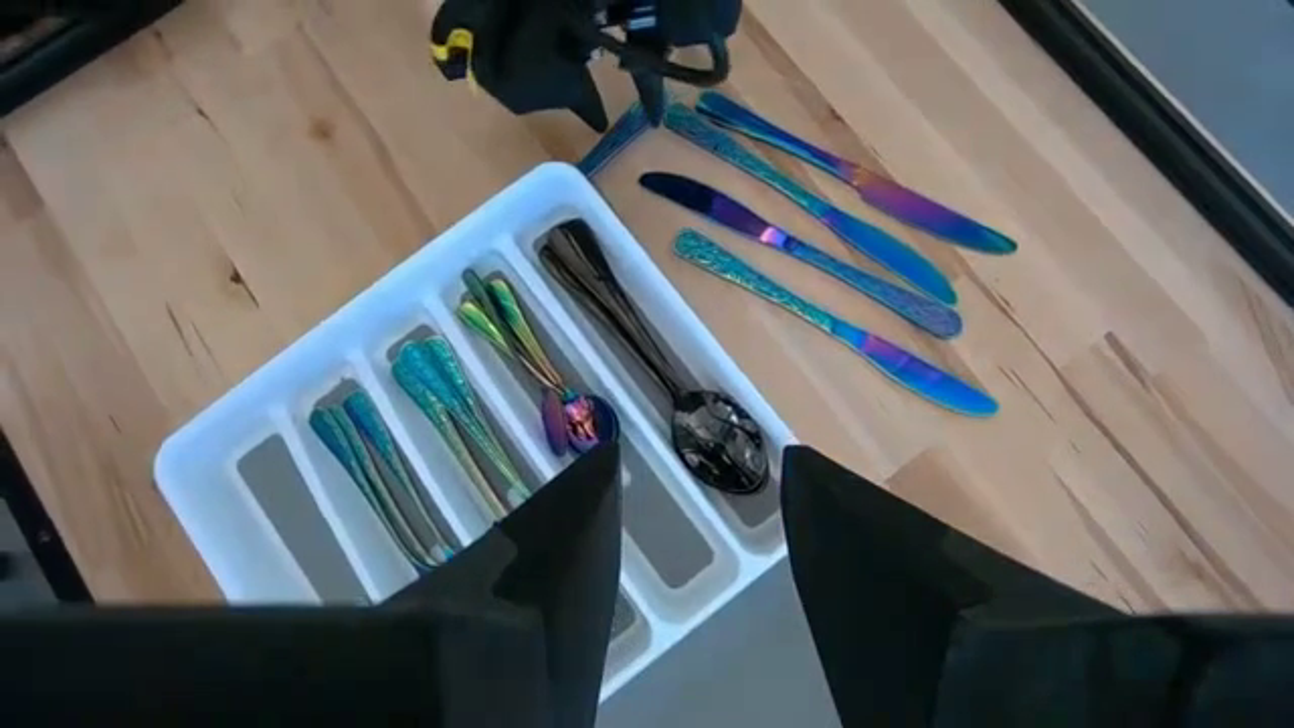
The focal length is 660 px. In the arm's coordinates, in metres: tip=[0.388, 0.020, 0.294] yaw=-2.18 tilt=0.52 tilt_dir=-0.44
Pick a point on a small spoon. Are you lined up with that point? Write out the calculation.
Small spoon: at (716, 433)
Going straight down, the gripper lands at: (709, 464)
Error right in the picture ≈ 0.004 m
Error up in the picture ≈ 0.019 m
Picture right, in the arm's axes = (cos(yaw), sin(yaw)) = (cos(-2.18), sin(-2.18)) = (-0.572, -0.820)
Picture up, in the arm's axes = (-sin(yaw), cos(yaw)) = (0.820, -0.572)
Move = error right × picture right + error up × picture up = 0.004 × (-0.572, -0.820) + 0.019 × (0.820, -0.572) = (0.013, -0.014) m
New position = tip + move = (0.388, 0.020) + (0.013, -0.014) = (0.401, 0.006) m
Length of the move = √(0.013² + (-0.014)²) = 0.019 m
Lined up (within 0.02 m)? 0.019 < 0.02, so yes
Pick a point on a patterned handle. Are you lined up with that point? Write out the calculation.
Patterned handle: at (910, 304)
Going straight down, the gripper lands at: (709, 464)
Error right in the picture ≈ 0.129 m
Error up in the picture ≈ 0.101 m
Picture right, in the arm's axes = (cos(yaw), sin(yaw)) = (cos(-2.18), sin(-2.18)) = (-0.572, -0.820)
Picture up, in the arm's axes = (-sin(yaw), cos(yaw)) = (0.820, -0.572)
Move = error right × picture right + error up × picture up = 0.129 × (-0.572, -0.820) + 0.101 × (0.820, -0.572) = (0.009, -0.164) m
New position = tip + move = (0.388, 0.020) + (0.009, -0.164) = (0.397, -0.144) m
Length of the move = √(0.009² + (-0.164)²) = 0.164 m
Lined up (within 0.02 m)? 0.164 ≥ 0.02, so no
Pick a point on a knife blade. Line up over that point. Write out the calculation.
Knife blade: at (676, 189)
Going straight down, the gripper lands at: (709, 464)
Error right in the picture ≈ -0.019 m
Error up in the picture ≈ 0.182 m
Picture right, in the arm's axes = (cos(yaw), sin(yaw)) = (cos(-2.18), sin(-2.18)) = (-0.572, -0.820)
Picture up, in the arm's axes = (-sin(yaw), cos(yaw)) = (0.820, -0.572)
Move = error right × picture right + error up × picture up = -0.019 × (-0.572, -0.820) + 0.182 × (0.820, -0.572) = (0.160, -0.089) m
New position = tip + move = (0.388, 0.020) + (0.160, -0.089) = (0.548, -0.069) m
Length of the move = √(0.160² + (-0.089)²) = 0.183 m
Lined up before moving (within 0.02 m)? 0.183 ≥ 0.02, so no
